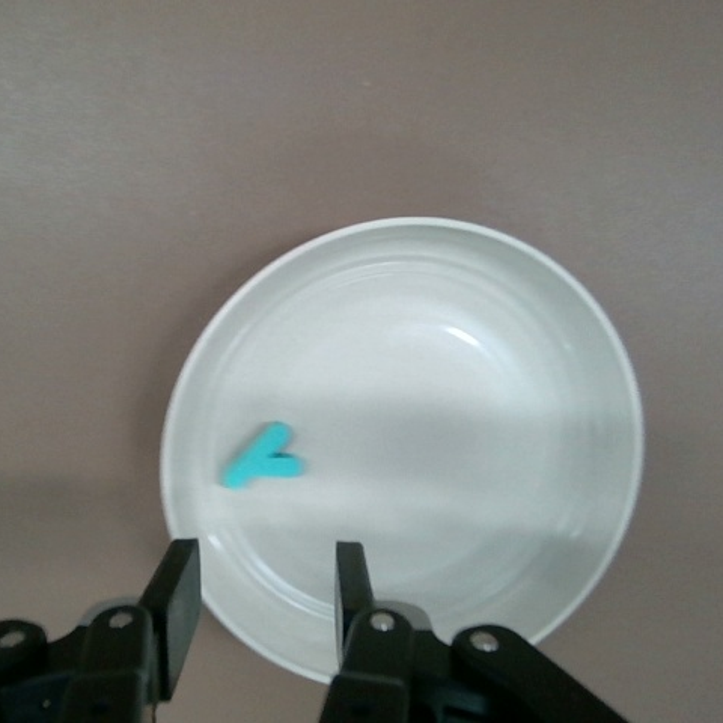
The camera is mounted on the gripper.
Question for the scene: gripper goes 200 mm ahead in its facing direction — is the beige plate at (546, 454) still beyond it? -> nope
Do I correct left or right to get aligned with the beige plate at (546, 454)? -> Right, that's it.
